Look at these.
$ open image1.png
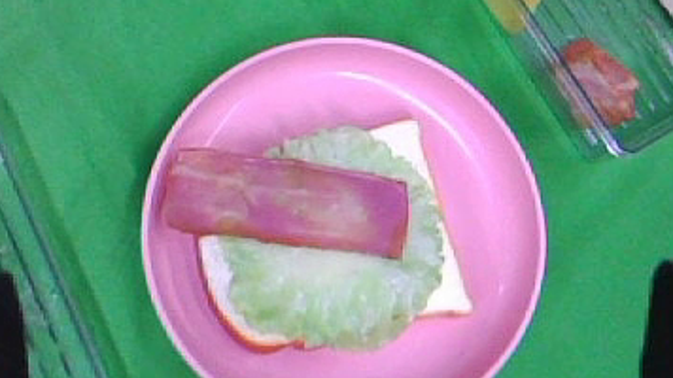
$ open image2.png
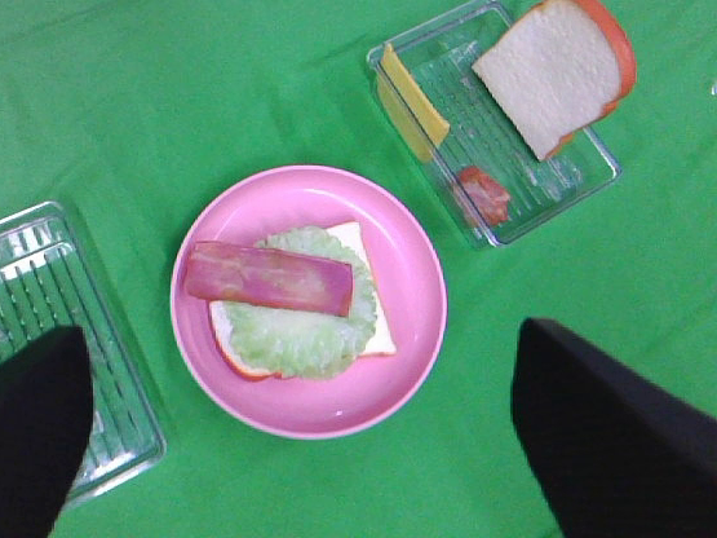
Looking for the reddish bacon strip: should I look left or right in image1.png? left
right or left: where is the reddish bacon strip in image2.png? left
